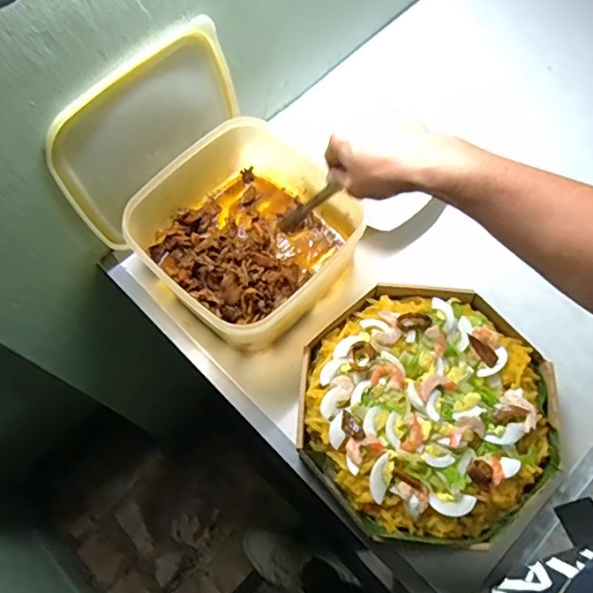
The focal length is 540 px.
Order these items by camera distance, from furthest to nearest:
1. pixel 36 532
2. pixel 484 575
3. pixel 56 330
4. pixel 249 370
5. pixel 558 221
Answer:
1. pixel 36 532
2. pixel 56 330
3. pixel 249 370
4. pixel 484 575
5. pixel 558 221

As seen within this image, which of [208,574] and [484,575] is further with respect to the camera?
[208,574]

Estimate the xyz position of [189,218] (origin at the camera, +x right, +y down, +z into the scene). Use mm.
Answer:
(-129, -94, 646)

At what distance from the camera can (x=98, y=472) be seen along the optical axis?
4.201 ft

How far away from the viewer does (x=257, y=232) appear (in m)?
0.640

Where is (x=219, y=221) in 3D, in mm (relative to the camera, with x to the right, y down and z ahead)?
(-96, -93, 664)

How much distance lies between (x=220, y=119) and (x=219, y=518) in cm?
92.5

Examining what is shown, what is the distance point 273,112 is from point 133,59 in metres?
0.248

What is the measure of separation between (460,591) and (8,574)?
2.899 feet

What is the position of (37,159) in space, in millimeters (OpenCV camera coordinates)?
(-235, -124, 487)

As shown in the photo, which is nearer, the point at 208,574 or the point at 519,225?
the point at 519,225

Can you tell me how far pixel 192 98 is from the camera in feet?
1.886

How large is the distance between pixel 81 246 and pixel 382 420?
14.99 inches

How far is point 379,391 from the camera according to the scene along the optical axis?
1.764ft

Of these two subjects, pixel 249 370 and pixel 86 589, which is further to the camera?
pixel 86 589

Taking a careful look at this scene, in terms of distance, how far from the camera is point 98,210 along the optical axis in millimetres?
571

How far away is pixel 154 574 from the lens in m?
1.174

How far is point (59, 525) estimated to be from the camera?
1.185 meters

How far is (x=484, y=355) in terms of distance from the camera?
21.47 inches

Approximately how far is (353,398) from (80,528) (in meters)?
0.968

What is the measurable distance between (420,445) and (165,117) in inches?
16.58

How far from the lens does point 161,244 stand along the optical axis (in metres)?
0.646

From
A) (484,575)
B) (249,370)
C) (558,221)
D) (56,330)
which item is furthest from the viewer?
(56,330)
